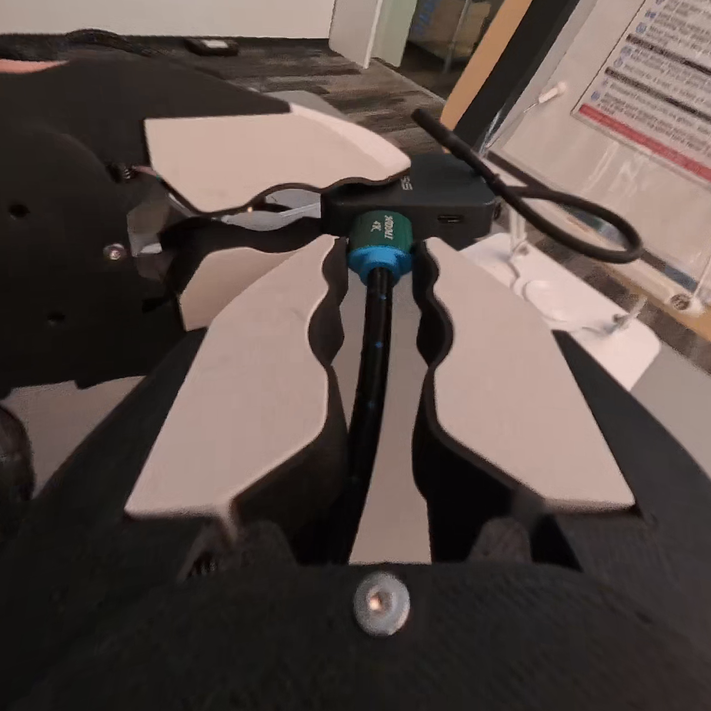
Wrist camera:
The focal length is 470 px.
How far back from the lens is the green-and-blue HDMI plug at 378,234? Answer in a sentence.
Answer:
The estimated depth of the green-and-blue HDMI plug at 378,234 from the camera is 13.8 centimeters.
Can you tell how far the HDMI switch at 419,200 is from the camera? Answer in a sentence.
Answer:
The HDMI switch at 419,200 is at a depth of 15.3 centimeters.
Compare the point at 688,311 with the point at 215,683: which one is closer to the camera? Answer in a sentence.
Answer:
Of the point at 688,311 and the point at 215,683, the lower depth value goes to the point at 215,683.
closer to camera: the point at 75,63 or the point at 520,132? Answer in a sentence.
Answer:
Of the two, the point at 75,63 and the point at 520,132, the one nearest the camera is the point at 75,63.
